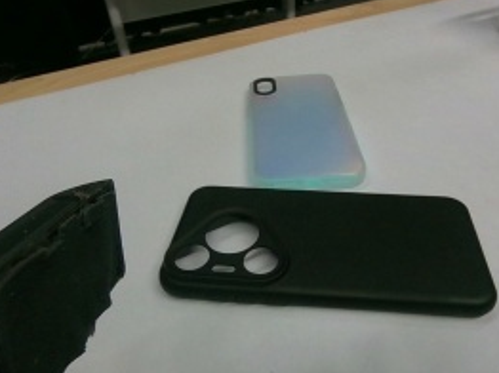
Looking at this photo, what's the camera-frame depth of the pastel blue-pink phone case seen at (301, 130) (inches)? Maybe 12.1 inches.
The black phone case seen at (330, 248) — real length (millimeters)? About 161 millimeters, I think.
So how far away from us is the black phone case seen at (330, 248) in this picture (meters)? The camera is 0.215 meters from the black phone case seen at (330, 248).
